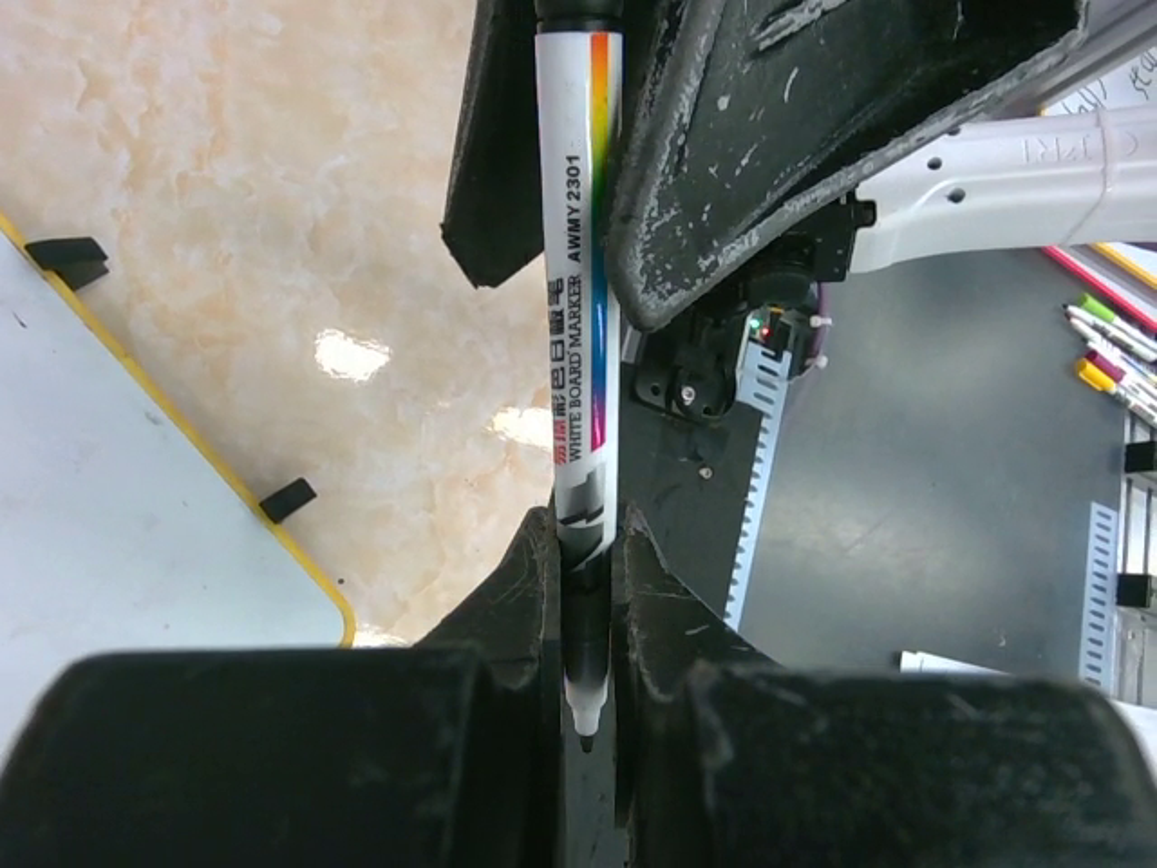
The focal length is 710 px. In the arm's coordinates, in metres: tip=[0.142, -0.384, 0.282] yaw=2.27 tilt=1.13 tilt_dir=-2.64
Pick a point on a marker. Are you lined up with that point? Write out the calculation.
Marker: at (581, 40)
Spot straight below the gripper: (410, 565)
Error right in the picture ~ -0.030 m, after correcting for the viewing angle (in raw pixels, the point is right of the landing spot)
Error up in the picture ~ 0.051 m
Picture right, in the arm's axes = (cos(yaw), sin(yaw)) = (cos(2.27), sin(2.27)) = (-0.644, 0.765)
Picture up, in the arm's axes = (-sin(yaw), cos(yaw)) = (-0.765, -0.644)
Move = error right * picture right + error up * picture up = -0.030 * (-0.644, 0.765) + 0.051 * (-0.765, -0.644) = (-0.020, -0.056) m
Goal = tip + move = (0.142, -0.384) + (-0.020, -0.056) = (0.122, -0.440) m
Length of the move = sqrt((-0.020)**2 + (-0.056)**2) = 0.059 m
Lined up (within 0.02 m)? 0.059 >= 0.02, so no
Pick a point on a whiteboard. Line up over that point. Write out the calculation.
Whiteboard: at (131, 550)
Spot straight below the gripper: (410, 565)
Error right in the picture ~ -0.124 m
Error up in the picture ~ 0.002 m
Picture right, in the arm's axes = (cos(yaw), sin(yaw)) = (cos(2.27), sin(2.27)) = (-0.644, 0.765)
Picture up, in the arm's axes = (-sin(yaw), cos(yaw)) = (-0.765, -0.644)
Move = error right * picture right + error up * picture up = -0.124 * (-0.644, 0.765) + 0.002 * (-0.765, -0.644) = (0.078, -0.096) m
Goal = tip + move = (0.142, -0.384) + (0.078, -0.096) = (0.220, -0.480) m
Length of the move = sqrt(0.078**2 + (-0.096)**2) = 0.124 m
Lined up before the move (within 0.02 m)? 0.124 >= 0.02, so no
